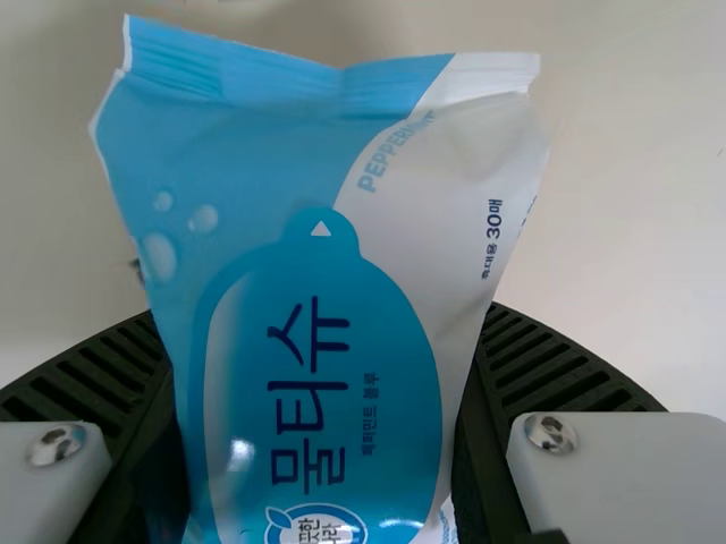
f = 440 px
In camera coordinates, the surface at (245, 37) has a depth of 4.3 inches.
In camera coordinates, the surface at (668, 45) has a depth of 5.4 inches.
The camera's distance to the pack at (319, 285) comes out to 3.0 inches.
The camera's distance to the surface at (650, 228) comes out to 6.3 inches.
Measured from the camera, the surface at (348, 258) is 3.0 inches away.
